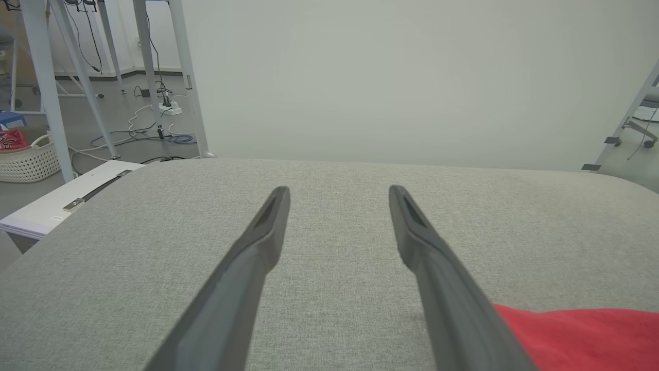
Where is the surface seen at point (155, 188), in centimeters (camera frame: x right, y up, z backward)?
(-26.3, -1.8, -37.4)

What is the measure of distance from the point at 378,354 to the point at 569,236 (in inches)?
12.35

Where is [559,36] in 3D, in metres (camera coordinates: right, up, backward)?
(0.540, 0.329, -0.559)

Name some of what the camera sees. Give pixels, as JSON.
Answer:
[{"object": "wicker basket", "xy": [28, 159]}, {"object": "garment", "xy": [582, 335]}]

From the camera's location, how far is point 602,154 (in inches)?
28.60

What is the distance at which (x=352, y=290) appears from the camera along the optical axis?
0.24 metres

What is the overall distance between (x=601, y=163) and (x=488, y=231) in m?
0.78

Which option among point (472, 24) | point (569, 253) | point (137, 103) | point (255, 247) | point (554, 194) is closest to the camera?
point (255, 247)

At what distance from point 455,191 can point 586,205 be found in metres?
0.22

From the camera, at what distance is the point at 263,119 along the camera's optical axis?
2.219ft

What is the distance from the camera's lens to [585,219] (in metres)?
0.36

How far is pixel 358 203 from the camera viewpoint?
35.3cm

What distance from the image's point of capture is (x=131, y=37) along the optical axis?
2.40 metres

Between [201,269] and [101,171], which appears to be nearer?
[201,269]

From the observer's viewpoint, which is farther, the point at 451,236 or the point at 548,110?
the point at 548,110

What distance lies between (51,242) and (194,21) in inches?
20.03

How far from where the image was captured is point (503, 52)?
581 millimetres

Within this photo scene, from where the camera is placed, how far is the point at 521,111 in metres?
0.66
